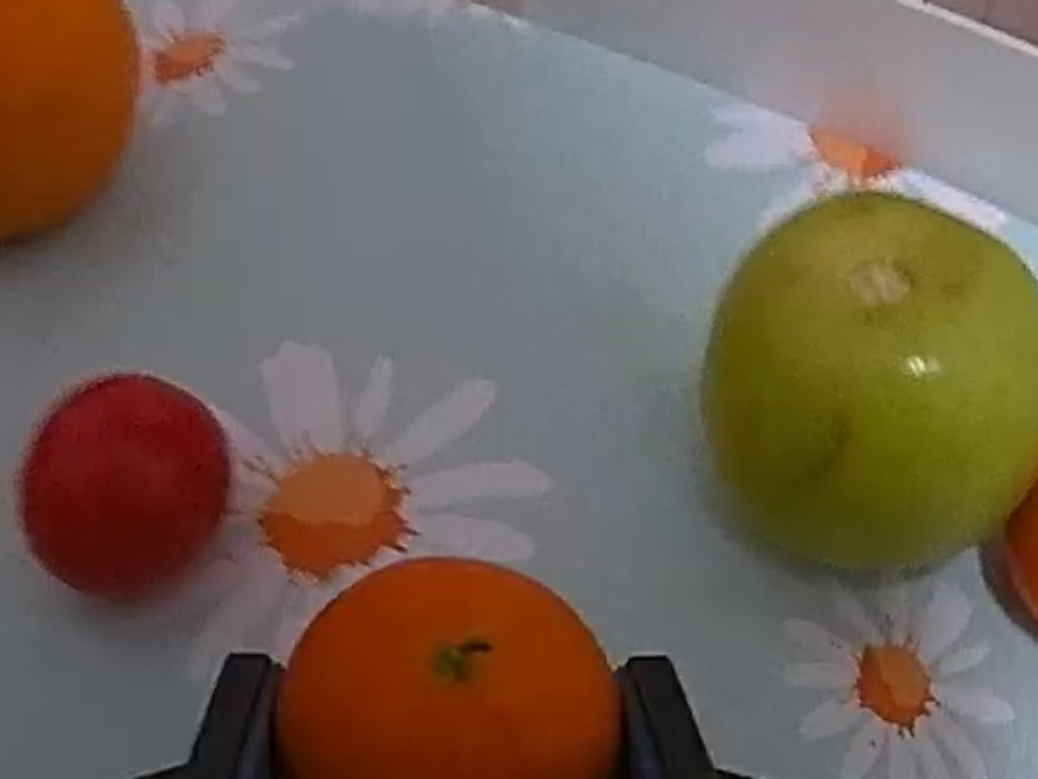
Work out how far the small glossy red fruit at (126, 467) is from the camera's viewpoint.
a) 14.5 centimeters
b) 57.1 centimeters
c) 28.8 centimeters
a
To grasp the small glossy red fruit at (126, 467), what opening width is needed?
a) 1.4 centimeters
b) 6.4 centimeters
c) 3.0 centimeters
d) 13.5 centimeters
c
